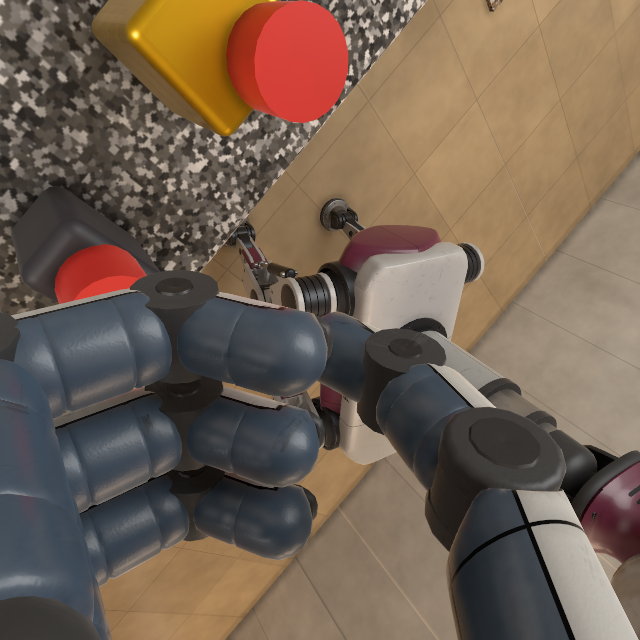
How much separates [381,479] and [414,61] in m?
1.62

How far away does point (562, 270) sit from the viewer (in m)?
2.12

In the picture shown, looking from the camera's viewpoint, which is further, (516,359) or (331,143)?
(516,359)

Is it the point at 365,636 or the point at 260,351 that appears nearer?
the point at 260,351

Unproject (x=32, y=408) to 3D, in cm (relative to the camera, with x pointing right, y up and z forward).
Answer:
(-3.8, -1.2, 6.5)

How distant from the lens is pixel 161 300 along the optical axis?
86 mm

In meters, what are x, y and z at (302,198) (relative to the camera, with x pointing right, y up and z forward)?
(-0.049, 0.338, 1.366)

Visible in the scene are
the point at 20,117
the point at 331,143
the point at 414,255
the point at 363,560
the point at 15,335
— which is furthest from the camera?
the point at 363,560

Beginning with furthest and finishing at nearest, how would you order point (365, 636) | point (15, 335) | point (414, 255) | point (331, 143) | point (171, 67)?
point (365, 636), point (331, 143), point (414, 255), point (171, 67), point (15, 335)

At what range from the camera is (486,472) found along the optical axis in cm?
8.3

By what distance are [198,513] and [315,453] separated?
33 mm

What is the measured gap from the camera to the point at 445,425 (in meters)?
0.09

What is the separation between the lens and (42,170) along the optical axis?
0.857ft

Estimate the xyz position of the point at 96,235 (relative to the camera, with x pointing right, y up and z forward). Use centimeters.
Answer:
(-10.3, 3.9, 22.7)

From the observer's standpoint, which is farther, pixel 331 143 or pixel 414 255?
pixel 331 143

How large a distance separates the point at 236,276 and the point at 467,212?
894mm

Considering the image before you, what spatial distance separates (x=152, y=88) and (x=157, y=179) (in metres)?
0.06

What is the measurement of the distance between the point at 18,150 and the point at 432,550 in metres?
1.99

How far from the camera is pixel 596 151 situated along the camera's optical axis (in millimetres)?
2003

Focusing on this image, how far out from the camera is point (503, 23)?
1456mm

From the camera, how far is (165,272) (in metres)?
0.10

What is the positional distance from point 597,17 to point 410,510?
1.92m

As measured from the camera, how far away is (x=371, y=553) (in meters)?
2.02
